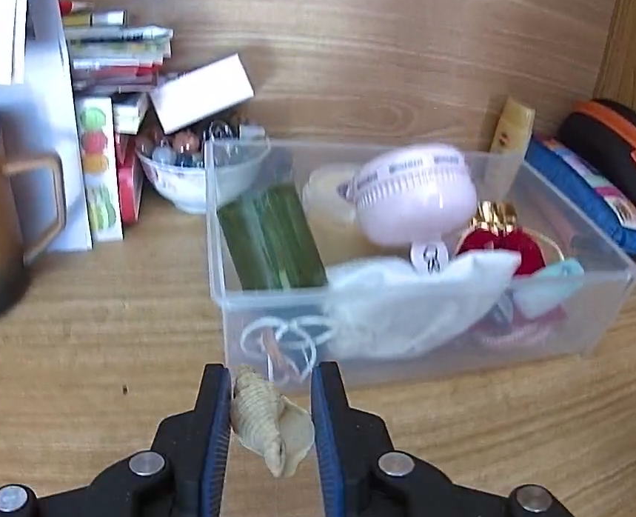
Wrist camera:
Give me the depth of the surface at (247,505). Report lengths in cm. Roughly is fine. 18 cm
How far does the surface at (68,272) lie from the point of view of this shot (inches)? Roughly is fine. 11 in
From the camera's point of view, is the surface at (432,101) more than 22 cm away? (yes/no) yes
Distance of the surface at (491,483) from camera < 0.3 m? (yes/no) yes
